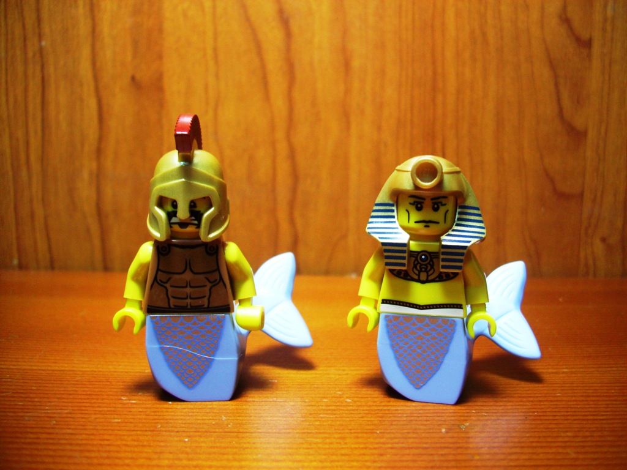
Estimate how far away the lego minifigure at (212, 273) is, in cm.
10.7
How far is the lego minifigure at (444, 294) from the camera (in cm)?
10.8
